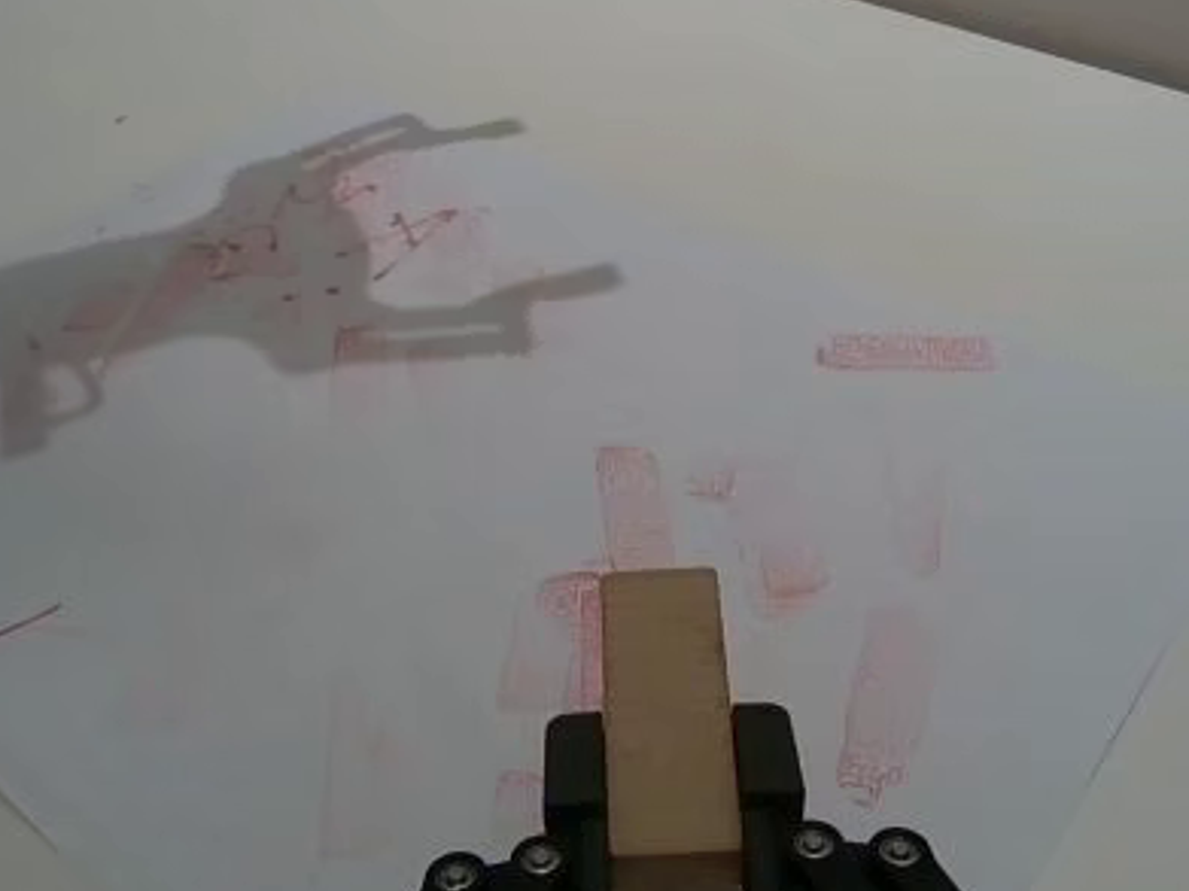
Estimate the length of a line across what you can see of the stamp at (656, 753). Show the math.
Physical size ≈ 1.8 cm
Edges: (602, 757), (735, 749)
Size in the image = √((735 − 602)² + (757 − 749)²) = 133 px
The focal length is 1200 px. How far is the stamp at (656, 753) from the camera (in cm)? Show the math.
Depth = focal length × physical size ÷ size in the image = 1200 × 1.8 ÷ 133 = 16.2 cm
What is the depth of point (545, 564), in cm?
22.6
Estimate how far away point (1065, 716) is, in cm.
19.6
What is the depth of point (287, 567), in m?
0.232
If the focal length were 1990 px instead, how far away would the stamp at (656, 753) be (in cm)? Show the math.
Depth = focal length × physical size ÷ size in the image = 1990 × 1.8 ÷ 133 = 26.9 cm
